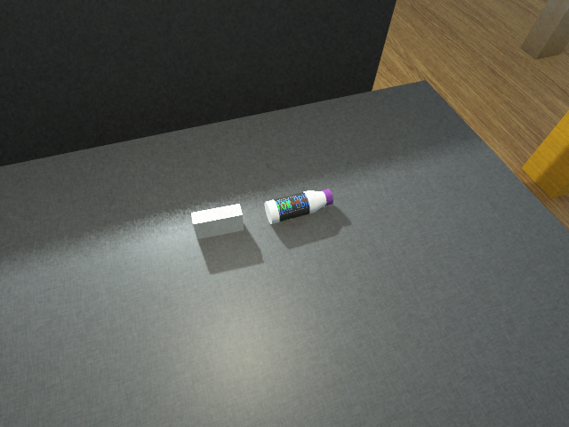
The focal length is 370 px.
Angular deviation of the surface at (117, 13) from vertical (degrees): 0
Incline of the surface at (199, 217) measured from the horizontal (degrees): 1
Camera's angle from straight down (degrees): 36
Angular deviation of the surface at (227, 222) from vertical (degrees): 1
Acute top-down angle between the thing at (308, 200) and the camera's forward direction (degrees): 67
